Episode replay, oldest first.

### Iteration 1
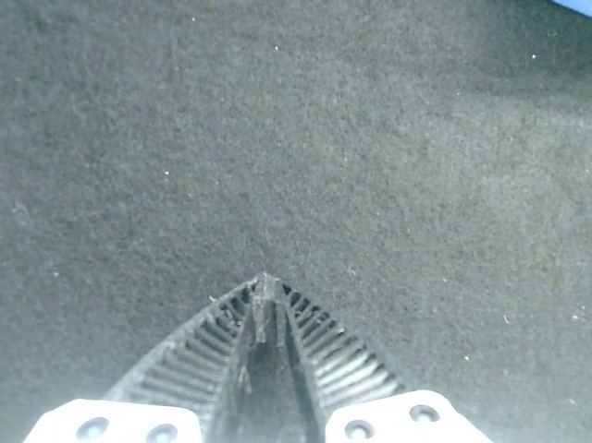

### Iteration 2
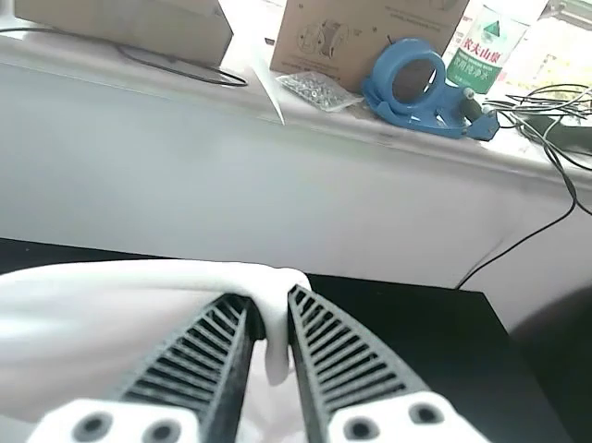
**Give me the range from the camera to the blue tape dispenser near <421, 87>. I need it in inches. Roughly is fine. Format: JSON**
{"estimate_in": 19}

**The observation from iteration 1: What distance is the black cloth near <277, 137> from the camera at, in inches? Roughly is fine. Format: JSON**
{"estimate_in": 5}

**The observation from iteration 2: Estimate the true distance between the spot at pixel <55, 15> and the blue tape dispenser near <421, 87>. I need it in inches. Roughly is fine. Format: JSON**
{"estimate_in": 15}

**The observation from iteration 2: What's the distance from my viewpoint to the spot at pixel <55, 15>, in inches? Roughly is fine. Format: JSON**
{"estimate_in": 15}

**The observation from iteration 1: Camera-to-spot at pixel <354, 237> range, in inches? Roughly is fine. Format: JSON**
{"estimate_in": 5}

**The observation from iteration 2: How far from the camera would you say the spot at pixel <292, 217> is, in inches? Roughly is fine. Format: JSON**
{"estimate_in": 22}

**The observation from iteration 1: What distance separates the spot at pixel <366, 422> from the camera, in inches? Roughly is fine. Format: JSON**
{"estimate_in": 3}

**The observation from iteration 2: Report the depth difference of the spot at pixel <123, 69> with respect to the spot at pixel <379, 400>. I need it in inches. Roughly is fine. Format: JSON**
{"estimate_in": 12}

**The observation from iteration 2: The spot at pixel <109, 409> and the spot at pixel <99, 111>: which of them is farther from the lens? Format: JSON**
{"estimate": "spot at pixel <99, 111>"}

